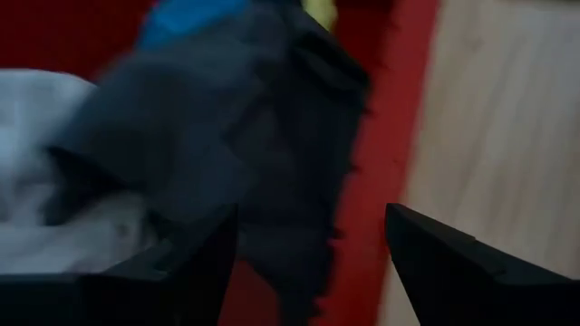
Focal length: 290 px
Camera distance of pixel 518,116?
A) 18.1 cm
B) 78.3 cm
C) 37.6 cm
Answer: C
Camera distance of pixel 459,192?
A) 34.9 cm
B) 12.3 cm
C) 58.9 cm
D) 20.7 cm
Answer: A
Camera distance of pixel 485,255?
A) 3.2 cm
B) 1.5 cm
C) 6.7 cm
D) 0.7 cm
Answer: C
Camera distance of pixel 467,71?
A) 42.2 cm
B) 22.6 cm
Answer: A
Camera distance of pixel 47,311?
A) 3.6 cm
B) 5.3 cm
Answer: A
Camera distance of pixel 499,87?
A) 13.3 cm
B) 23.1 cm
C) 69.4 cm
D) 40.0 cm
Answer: D
